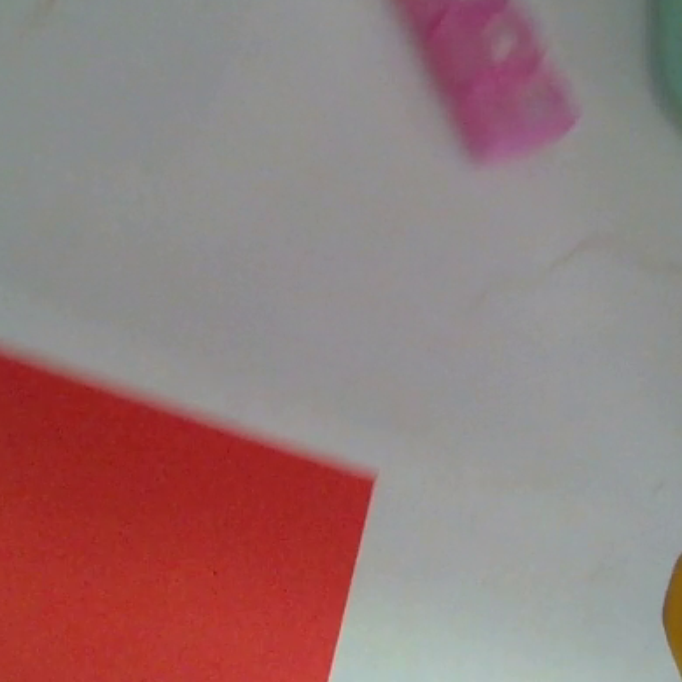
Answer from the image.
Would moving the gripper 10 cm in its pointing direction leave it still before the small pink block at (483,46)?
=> yes
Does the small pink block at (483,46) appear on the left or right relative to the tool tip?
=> right
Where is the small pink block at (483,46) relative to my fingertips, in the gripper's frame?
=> right by 6.3 cm, up by 5.8 cm and forward by 21.0 cm
